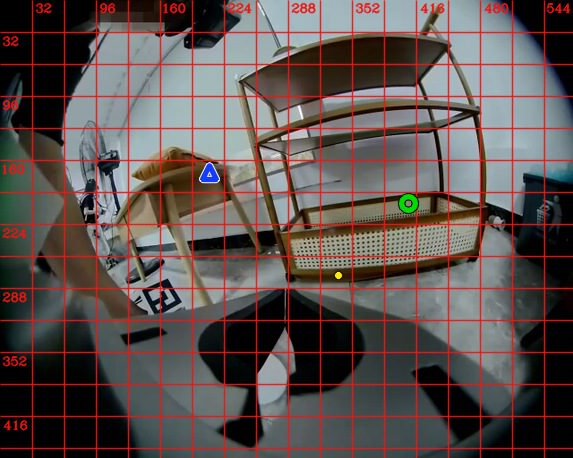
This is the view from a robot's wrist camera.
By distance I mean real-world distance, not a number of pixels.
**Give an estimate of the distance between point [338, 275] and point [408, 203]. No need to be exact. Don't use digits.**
forty-five centimetres

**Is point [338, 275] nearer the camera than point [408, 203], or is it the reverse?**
point [338, 275]

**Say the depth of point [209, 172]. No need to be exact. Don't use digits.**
forty centimetres

